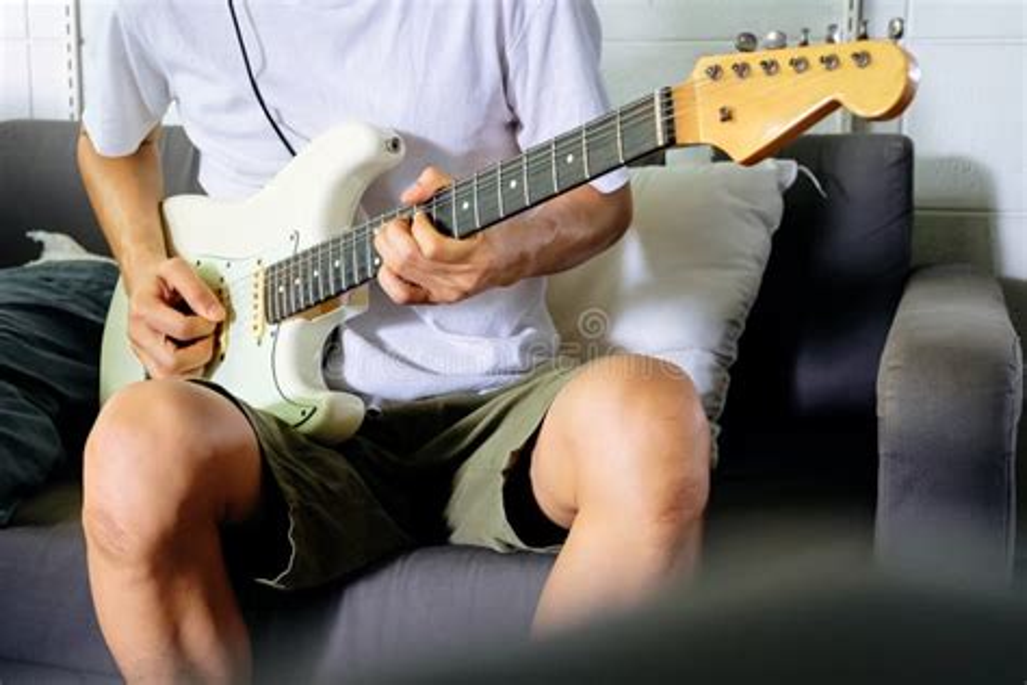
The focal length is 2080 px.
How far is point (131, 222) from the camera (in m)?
2.544
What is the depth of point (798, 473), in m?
2.464
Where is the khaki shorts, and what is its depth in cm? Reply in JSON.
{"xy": [397, 486], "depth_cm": 227.9}
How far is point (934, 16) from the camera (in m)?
2.942
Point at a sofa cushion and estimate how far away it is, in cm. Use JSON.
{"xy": [679, 272], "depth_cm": 264.5}
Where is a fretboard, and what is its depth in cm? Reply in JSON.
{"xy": [477, 202], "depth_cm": 215.7}
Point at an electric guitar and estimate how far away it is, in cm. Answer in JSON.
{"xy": [328, 254], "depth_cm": 228.1}
